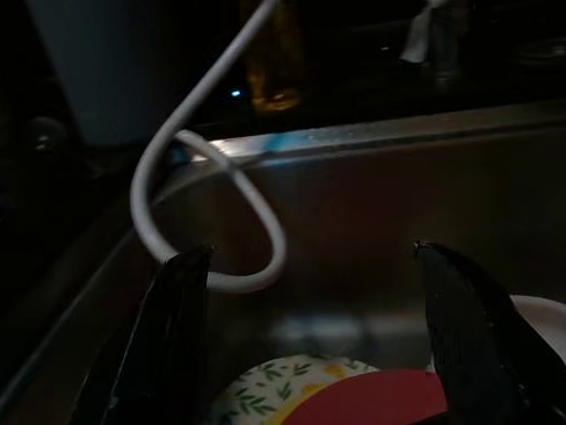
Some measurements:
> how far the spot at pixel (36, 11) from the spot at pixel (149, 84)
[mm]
about 103 mm
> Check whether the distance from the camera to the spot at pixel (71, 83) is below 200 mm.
no
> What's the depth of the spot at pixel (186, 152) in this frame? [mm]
about 432 mm
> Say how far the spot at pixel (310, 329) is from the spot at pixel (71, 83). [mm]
about 309 mm
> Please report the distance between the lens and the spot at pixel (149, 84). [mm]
about 394 mm
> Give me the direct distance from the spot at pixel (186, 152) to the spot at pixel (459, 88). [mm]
about 248 mm
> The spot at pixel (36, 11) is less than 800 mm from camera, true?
yes
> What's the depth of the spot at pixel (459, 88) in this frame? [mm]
about 401 mm
